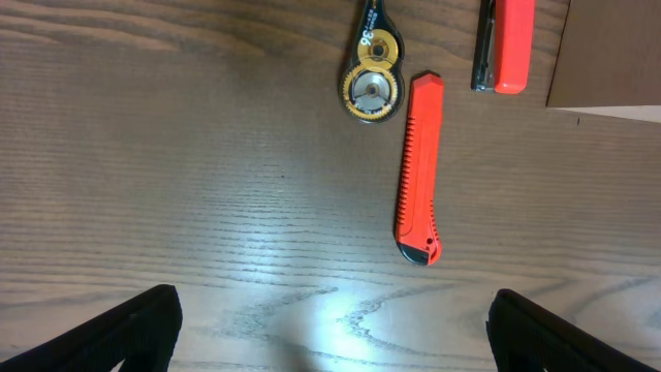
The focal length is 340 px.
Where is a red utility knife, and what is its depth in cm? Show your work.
Pixel: (416, 234)
Edge pixels: (418, 264), (420, 77)
Span in pixels = √((420 − 418)² + (264 − 77)²) = 187 px
True span ≈ 14.5 cm
Depth = focal length × true span / span in pixels = 340 × 14.5 / 187 = 26.4 cm
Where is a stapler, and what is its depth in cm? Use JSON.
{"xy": [503, 45], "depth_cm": 21.8}
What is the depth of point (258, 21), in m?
0.234
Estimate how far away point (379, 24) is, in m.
0.232
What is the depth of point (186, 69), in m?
0.236
